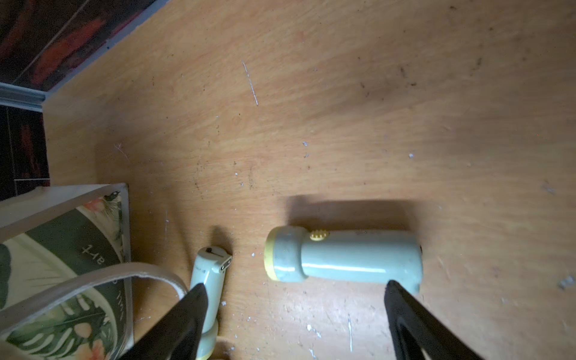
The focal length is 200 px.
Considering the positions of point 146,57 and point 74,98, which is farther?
point 74,98

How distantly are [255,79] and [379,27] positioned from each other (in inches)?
4.86

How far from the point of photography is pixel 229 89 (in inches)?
9.25

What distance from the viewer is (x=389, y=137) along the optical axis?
0.165 m

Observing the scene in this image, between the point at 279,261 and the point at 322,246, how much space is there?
0.037 m

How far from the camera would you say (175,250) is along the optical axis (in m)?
0.292

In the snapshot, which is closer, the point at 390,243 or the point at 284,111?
the point at 390,243

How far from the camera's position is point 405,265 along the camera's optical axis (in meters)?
0.134

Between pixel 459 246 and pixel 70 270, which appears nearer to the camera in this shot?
pixel 459 246

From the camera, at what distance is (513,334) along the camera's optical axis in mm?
138

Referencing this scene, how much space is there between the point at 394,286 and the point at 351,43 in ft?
0.578

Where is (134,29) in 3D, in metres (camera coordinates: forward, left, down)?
(0.309, 0.236, -0.215)

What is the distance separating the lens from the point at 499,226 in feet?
0.453

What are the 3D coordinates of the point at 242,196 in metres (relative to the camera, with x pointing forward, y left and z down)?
(0.234, 0.053, 0.018)

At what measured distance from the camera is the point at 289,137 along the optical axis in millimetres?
204

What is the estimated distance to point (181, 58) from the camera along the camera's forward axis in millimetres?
268

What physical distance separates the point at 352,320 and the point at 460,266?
9.8cm
